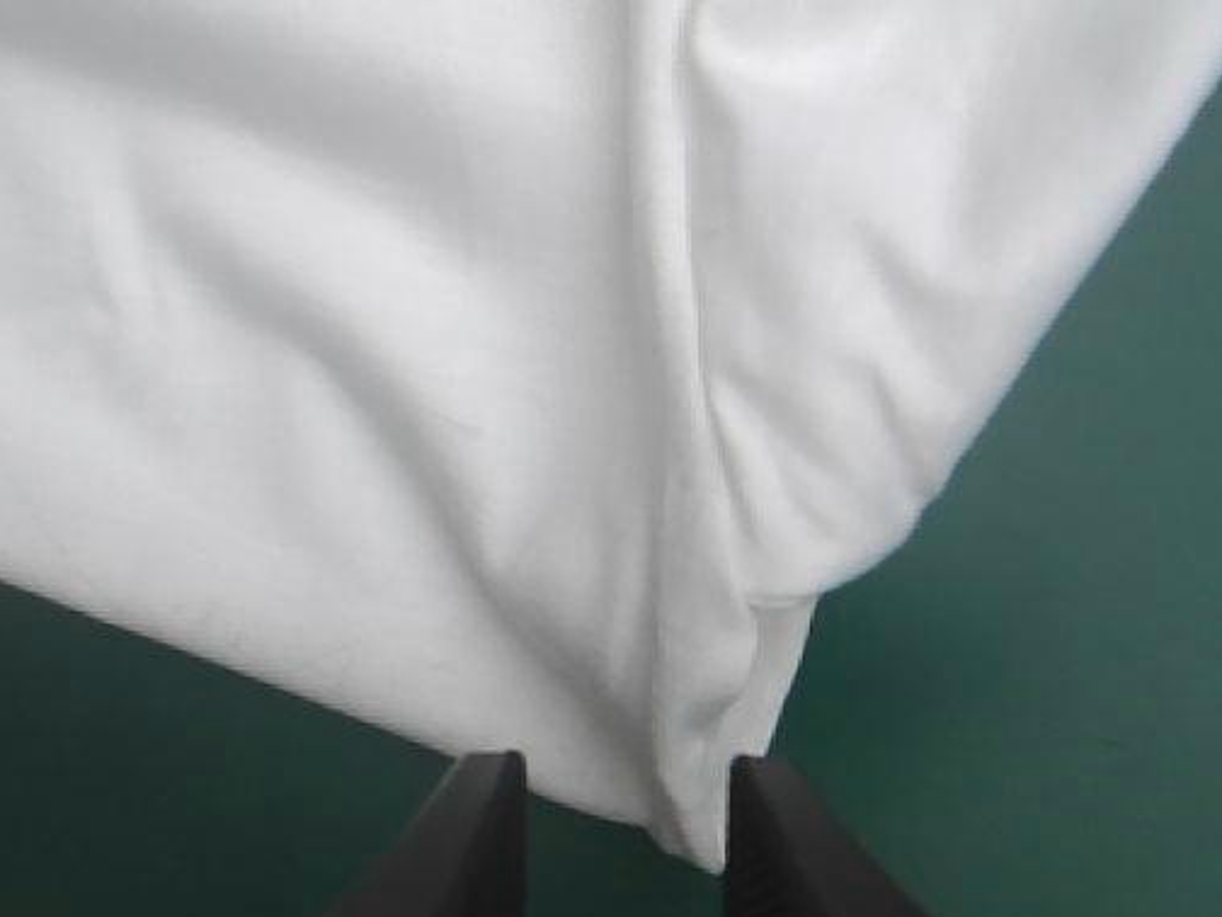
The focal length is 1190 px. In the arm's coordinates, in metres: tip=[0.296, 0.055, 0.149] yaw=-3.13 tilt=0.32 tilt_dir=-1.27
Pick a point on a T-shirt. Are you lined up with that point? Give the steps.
T-shirt: pixel (321, 365)
Going straight down, the gripper lands at: (657, 702)
Gap right in the picture ≈ -0.054 m
Gap up in the picture ≈ 0.053 m
Picture right, in the arm's axes = (cos(yaw), sin(yaw)) = (cos(-3.13), sin(-3.13)) = (-1.000, -0.012)
Picture up, in the arm's axes = (-sin(yaw), cos(yaw)) = (0.012, -1.000)
Move = gap right × picture right + gap up × picture up = -0.054 × (-1.000, -0.012) + 0.053 × (0.012, -1.000) = (0.055, -0.052) m
Goal = tip + move = (0.296, 0.055) + (0.055, -0.052) = (0.351, 0.003) m
Distance to move = √(0.055² + (-0.052)²) = 0.076 m
Lined up (within 0.02 m)? 0.076 ≥ 0.02, so no
